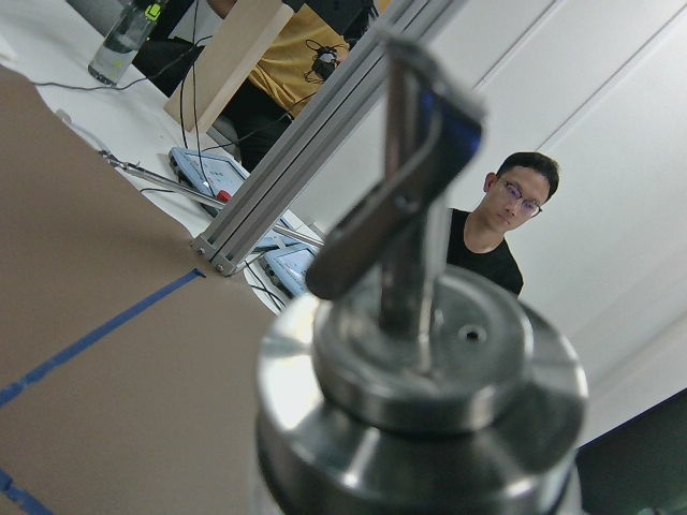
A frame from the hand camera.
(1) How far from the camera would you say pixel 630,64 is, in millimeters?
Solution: 2227mm
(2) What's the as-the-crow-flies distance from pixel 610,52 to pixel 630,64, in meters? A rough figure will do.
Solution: 0.11m
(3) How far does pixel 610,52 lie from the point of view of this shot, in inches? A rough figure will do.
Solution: 88in
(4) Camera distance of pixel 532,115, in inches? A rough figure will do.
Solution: 92in
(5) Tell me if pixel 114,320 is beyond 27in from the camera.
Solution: No
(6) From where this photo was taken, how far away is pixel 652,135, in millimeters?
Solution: 2278mm
